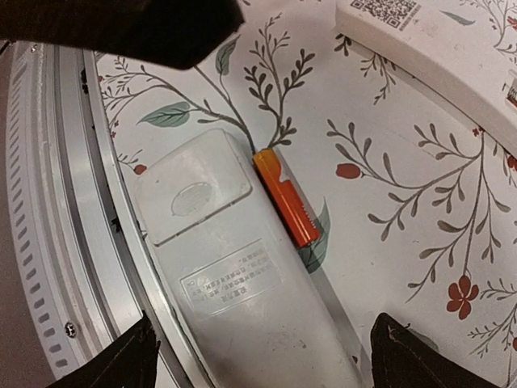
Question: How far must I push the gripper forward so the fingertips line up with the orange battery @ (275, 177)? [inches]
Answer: The orange battery is 1.6 inches ahead.

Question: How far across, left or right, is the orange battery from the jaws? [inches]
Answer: 0.2 inches to the right or so.

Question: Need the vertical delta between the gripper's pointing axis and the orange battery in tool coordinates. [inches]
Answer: 1.8 inches up relative to the gripper axis.

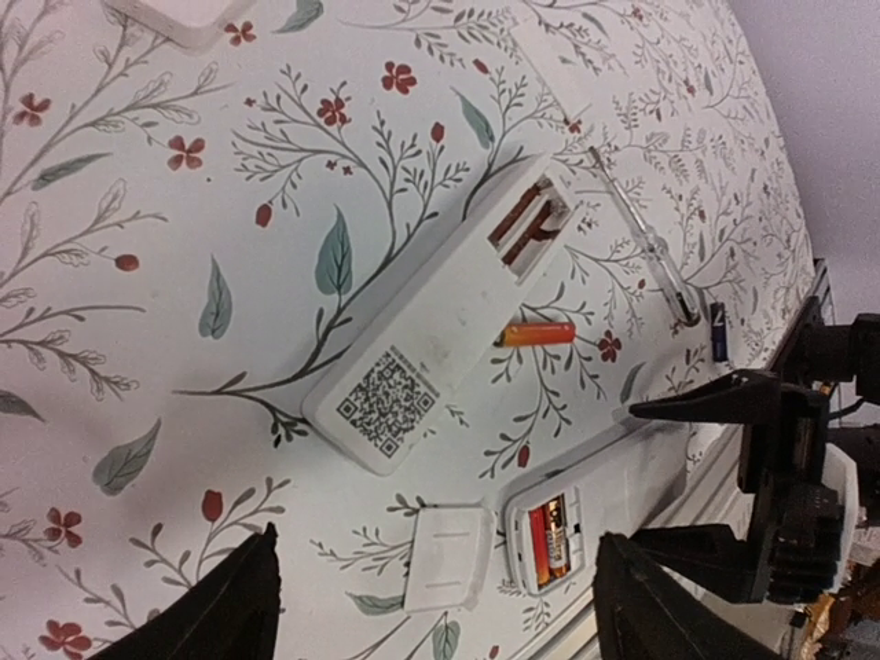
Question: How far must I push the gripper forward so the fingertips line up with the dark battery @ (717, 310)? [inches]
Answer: The dark battery @ (717, 310) is 8.3 inches ahead.

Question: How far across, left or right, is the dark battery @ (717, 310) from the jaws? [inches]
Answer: 7.9 inches to the right or so.

